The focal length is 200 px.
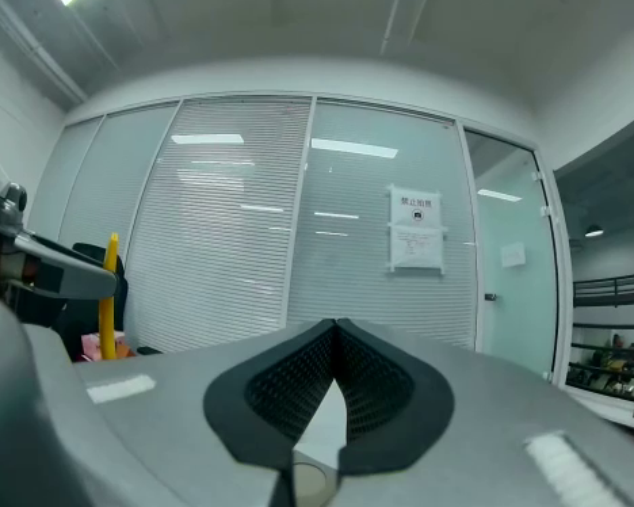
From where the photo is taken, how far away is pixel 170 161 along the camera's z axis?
115.2 cm

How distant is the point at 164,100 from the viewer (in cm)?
121.1

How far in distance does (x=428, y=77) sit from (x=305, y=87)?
1.026 m

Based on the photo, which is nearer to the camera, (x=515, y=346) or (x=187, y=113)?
(x=515, y=346)

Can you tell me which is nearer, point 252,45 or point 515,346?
point 515,346

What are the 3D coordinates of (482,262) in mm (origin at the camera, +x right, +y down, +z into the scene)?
(959, 81, 985)

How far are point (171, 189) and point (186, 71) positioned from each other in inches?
48.49

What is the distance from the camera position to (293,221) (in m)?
1.063

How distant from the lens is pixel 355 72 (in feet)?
3.852

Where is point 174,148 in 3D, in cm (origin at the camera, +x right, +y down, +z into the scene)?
(-100.6, -68.2, 116.4)

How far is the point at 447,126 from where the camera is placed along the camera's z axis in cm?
110.9

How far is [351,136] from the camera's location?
1.121 m

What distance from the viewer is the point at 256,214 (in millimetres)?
1083

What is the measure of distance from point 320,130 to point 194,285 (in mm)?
1160

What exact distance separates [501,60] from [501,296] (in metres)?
2.481

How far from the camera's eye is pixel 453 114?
1.105 metres

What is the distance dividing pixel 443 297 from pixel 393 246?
402 millimetres

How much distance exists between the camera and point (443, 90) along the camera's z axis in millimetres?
1131

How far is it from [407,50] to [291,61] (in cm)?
103.5

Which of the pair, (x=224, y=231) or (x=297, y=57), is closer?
(x=224, y=231)

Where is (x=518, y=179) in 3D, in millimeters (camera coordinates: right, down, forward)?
(1580, -531, 1107)
